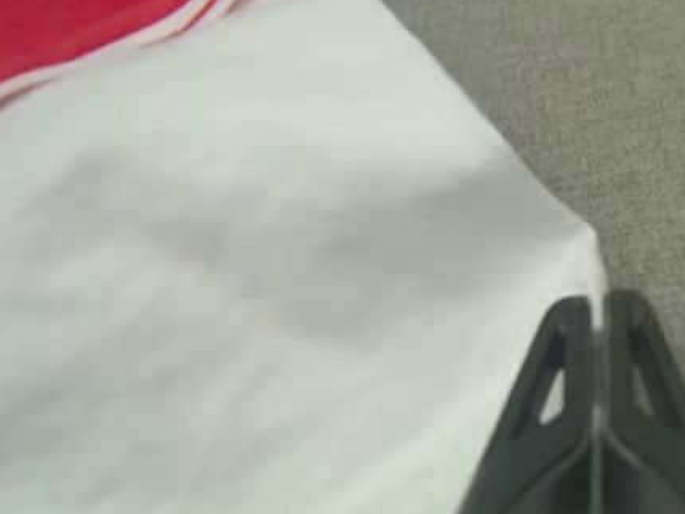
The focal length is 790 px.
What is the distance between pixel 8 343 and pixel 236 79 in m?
0.042

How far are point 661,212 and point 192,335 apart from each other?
7.2cm

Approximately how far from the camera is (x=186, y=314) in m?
0.109

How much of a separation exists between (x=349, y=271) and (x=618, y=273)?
4.3 centimetres

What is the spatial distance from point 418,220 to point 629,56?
7.7 cm

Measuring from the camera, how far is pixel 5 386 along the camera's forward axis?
109 mm

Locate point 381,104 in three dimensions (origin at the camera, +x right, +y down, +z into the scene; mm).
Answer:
(5, -20, 106)

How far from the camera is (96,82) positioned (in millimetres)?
120

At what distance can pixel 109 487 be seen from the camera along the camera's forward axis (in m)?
0.107

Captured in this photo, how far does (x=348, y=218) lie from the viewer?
0.104m

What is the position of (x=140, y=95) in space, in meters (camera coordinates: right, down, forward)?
(-0.025, -0.021, 0.115)

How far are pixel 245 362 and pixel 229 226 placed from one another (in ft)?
0.057

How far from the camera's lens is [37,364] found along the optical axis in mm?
109

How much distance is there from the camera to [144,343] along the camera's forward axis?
0.109 m

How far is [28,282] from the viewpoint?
11.1cm

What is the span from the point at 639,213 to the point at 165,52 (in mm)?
75

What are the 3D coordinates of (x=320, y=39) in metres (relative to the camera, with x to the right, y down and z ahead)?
(-0.003, -0.031, 0.118)

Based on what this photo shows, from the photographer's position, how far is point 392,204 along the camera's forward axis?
0.336 ft
